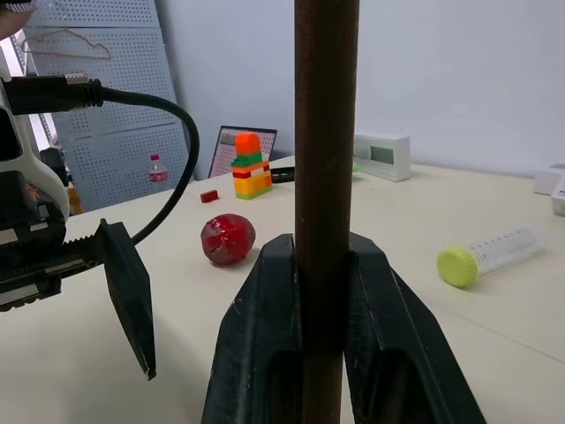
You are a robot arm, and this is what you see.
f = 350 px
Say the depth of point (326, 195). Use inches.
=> 2.8 in
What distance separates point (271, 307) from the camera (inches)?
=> 2.5 in
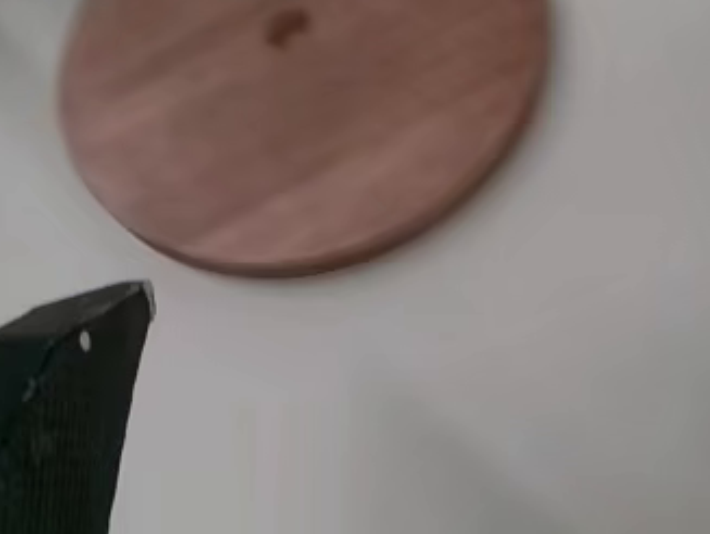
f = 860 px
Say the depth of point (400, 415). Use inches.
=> 7.8 in
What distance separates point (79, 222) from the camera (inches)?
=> 9.5 in
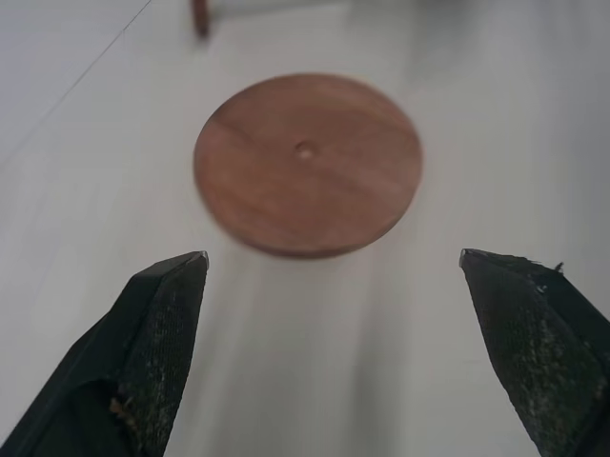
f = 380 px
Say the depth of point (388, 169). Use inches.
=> 8.9 in
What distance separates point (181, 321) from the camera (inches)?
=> 3.2 in
